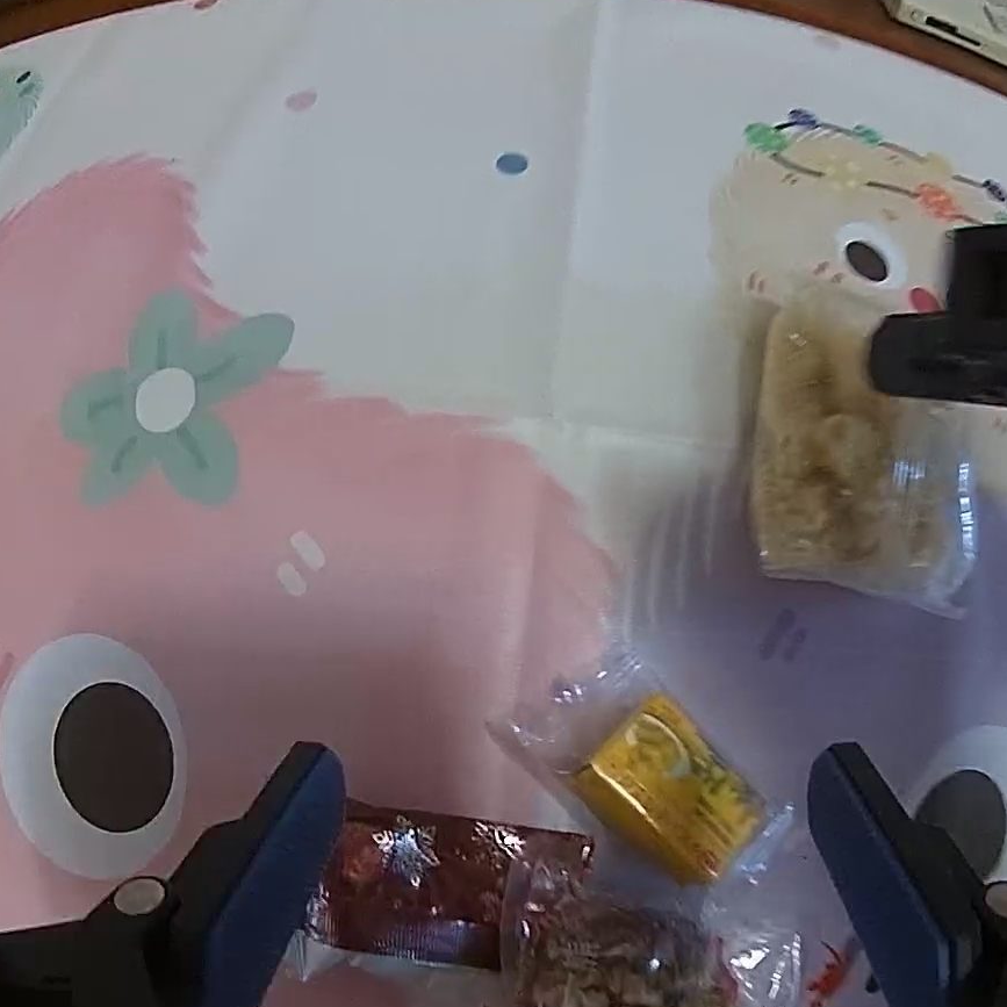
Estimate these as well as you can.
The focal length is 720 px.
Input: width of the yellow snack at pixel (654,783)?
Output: 2.9 cm wide.
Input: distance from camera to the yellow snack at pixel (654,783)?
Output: I'd estimate 15.5 cm.
